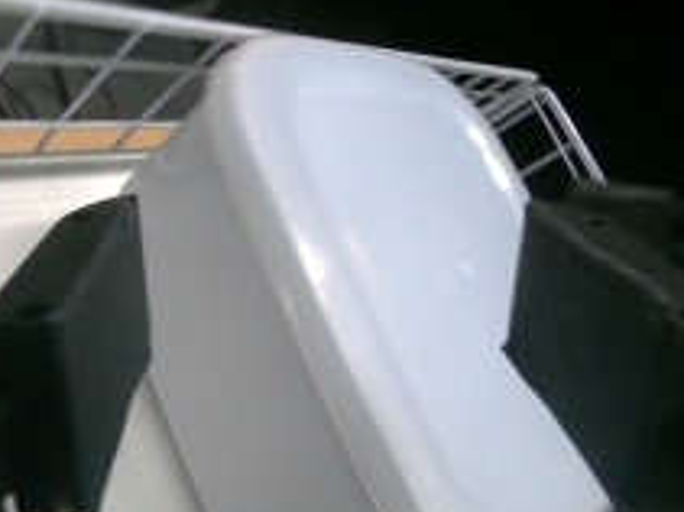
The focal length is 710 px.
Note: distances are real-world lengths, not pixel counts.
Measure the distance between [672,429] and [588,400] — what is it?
0.041 feet

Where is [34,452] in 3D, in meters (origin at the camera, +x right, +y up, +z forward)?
(-0.035, -0.023, 0.078)

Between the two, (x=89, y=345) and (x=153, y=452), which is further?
(x=153, y=452)

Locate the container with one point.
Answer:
[361, 283]

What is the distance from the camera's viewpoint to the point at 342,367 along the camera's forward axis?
0.28m

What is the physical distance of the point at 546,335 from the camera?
0.10 metres

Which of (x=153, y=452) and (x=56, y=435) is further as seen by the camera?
(x=153, y=452)

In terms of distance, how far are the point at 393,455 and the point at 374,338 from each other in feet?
0.15

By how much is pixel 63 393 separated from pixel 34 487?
0.01 m

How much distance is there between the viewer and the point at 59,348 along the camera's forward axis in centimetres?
7.4

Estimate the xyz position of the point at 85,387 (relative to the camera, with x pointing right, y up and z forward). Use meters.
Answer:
(-0.030, -0.015, 0.080)

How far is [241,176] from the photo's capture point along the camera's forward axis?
0.967 feet

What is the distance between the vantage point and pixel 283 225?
0.953ft

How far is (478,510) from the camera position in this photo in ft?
0.94

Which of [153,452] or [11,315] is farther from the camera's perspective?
[153,452]

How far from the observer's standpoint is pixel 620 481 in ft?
0.28

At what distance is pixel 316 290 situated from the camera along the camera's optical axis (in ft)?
0.93
